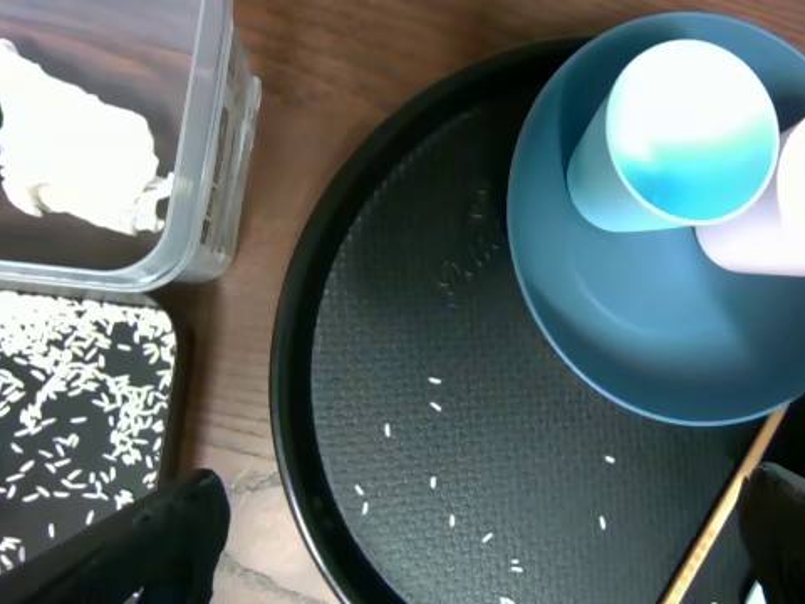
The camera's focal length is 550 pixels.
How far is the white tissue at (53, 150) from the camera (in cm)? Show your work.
Real span ≈ 5.8 cm
Edges: (21, 208), (86, 93)
Apparent span = √((86 - 21)² + (208 - 93)²) = 132 px
Depth = focal length × real span / apparent span = 550 × 5.8 / 132 = 24.2 cm
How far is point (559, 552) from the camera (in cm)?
29.0
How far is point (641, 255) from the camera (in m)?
0.306
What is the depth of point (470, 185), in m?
0.291
